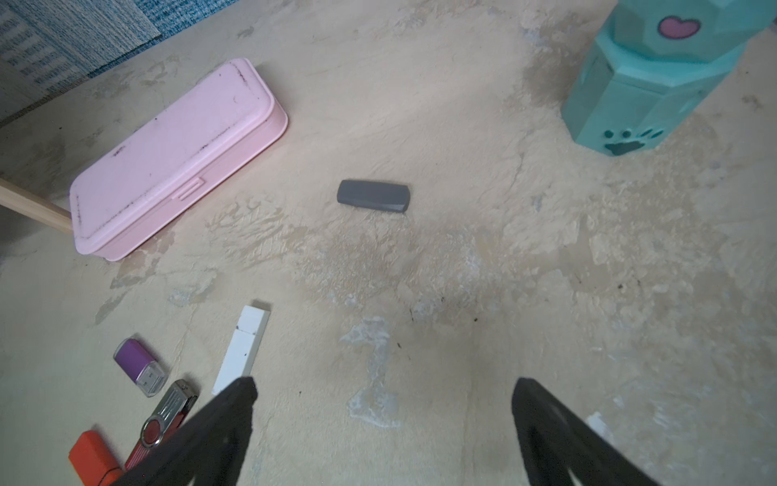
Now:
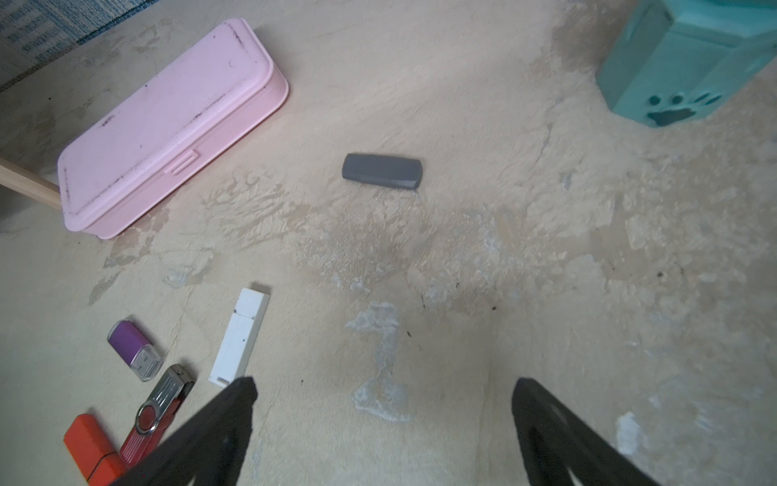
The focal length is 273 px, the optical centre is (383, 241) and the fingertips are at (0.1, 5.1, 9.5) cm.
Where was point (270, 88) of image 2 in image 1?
[271, 121]
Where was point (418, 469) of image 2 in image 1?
[408, 472]
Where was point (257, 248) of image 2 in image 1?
[258, 268]
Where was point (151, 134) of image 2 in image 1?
[161, 163]
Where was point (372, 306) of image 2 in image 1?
[365, 320]
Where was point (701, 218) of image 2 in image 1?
[653, 236]
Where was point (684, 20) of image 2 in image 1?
[622, 71]
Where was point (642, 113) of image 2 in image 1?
[600, 144]
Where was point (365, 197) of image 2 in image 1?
[358, 220]
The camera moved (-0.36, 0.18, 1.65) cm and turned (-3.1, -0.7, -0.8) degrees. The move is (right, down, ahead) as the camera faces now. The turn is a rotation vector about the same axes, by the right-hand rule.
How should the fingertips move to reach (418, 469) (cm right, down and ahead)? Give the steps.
In image 1: (408, 472)
Lens distortion: small
Corrected for the turn = (408, 472) rotated by (3.1, 0.7, 0.8) degrees = (407, 448)
Disparity in y = 448 - 469 = -21 px
Pixels from centre = 448 - 241 = 207 px
Depth = (focal length × move down - pixels from centre × move ahead) / disparity = (273 × 0.18 - 207 × 1.65) / (-21) = (49.14 - 341.55) / (-21) = -292.41 / (-21) = 13.9 cm
Right of the camera ≈ 1.8 cm
Down from the camera ≈ 10.8 cm
From the fingertips = (right, down, depth) - fingertips = (1.8, 10.8, 13.9) - (0.1, 5.1, 9.5) = (1.7, 5.7, 4.4) cm
Would closing now pinch that exact spot? no
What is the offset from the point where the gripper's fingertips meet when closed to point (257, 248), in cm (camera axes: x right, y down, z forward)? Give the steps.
In image 1: (258, 268)
Lens distortion: small
Corrected for the turn = (258, 268) rotated by (3.1, 0.7, 0.8) degrees = (262, 251)
Disparity in x = 262 - 257 = 5 px, too small to triangulate
Depth ≈ 19.8 cm
Right of the camera = (x - centre x) × depth / focal length = (257 - 383) × 19.8 / 273 = -9.1 cm
Down from the camera = (y - centre y) × depth / focal length = (248 - 241) × 19.8 / 273 = 0.5 cm
From the fingertips = (right, down, depth) - fingertips = (-9.1, 0.5, 19.8) - (0.1, 5.1, 9.5) = (-9.2, -4.6, 10.3) cm
Would closing now pinch that exact spot? no
